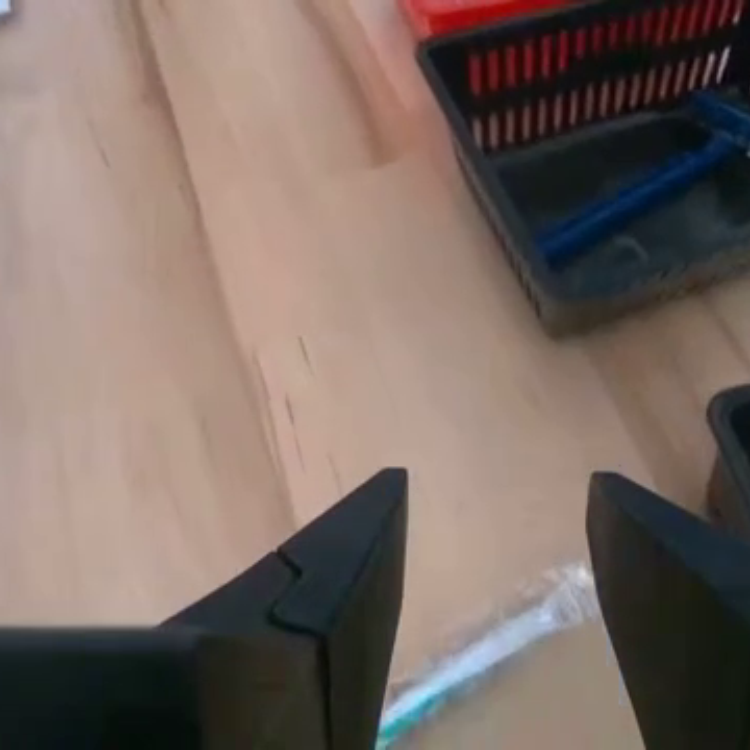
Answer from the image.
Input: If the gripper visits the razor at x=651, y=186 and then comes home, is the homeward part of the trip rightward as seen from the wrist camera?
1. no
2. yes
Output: 1. no
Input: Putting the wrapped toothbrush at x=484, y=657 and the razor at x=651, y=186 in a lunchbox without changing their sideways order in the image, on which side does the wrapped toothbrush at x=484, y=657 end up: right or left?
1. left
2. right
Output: 1. left
